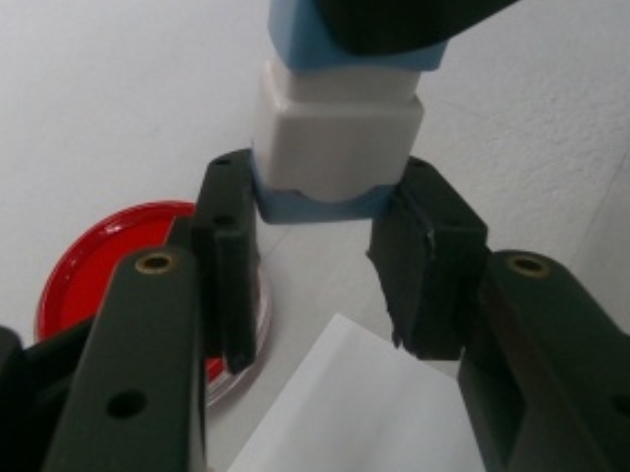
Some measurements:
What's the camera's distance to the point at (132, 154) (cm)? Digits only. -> 21.4
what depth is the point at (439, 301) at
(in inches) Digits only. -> 3.4
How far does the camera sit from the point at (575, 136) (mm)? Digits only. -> 207
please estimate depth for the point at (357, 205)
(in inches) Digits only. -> 3.8
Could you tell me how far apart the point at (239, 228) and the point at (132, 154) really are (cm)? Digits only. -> 15.3
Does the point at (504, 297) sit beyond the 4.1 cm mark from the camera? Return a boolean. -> True
